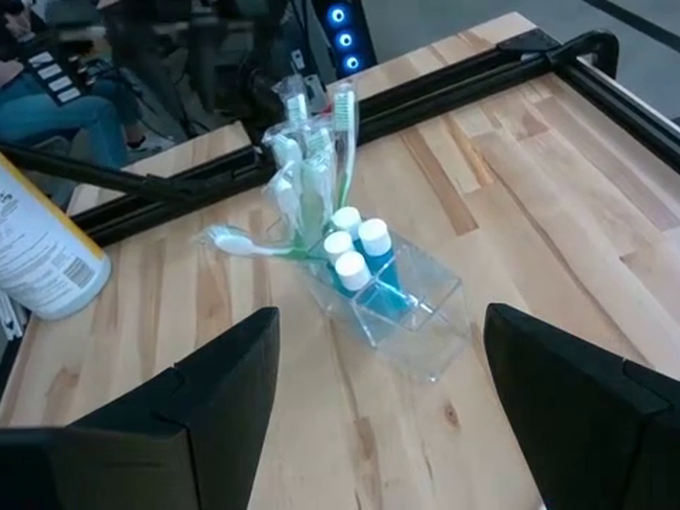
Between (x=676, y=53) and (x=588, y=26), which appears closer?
(x=676, y=53)

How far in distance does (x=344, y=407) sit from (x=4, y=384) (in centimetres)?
39.9

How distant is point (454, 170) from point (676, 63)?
1851mm

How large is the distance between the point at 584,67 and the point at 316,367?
1.502 ft

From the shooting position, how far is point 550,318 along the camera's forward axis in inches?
14.45

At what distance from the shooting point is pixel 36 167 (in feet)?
1.697

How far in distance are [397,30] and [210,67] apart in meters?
2.529

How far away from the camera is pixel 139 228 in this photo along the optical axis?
616mm

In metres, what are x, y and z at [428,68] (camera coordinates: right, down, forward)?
(0.128, -0.269, 0.661)

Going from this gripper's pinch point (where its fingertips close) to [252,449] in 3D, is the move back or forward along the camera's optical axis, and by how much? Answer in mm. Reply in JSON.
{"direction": "back", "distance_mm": 20}

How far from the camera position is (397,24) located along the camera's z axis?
2.674 m

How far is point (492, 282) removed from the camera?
405mm

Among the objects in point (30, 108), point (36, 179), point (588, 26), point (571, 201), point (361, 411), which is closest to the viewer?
point (361, 411)

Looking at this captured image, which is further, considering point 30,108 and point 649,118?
point 30,108

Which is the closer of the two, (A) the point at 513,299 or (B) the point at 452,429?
(B) the point at 452,429

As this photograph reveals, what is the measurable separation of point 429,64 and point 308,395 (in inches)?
20.08

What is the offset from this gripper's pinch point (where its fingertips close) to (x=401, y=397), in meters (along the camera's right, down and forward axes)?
(0.036, 0.095, 0.255)

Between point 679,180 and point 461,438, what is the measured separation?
309 millimetres

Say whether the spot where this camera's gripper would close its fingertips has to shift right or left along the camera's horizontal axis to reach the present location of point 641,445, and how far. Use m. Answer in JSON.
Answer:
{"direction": "right", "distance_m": 0.029}

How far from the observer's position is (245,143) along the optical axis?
2.225 ft

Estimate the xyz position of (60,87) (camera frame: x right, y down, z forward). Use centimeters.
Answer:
(-91.6, -54.9, 150.7)

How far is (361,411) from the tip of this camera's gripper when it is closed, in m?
0.278

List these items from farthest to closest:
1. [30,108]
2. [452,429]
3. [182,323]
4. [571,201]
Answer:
[30,108] > [182,323] > [571,201] > [452,429]

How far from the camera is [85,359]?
0.499m

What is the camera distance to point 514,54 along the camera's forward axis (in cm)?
58.5

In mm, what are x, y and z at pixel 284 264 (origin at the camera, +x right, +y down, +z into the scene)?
(-60, 10, 499)

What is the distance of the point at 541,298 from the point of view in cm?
38.0
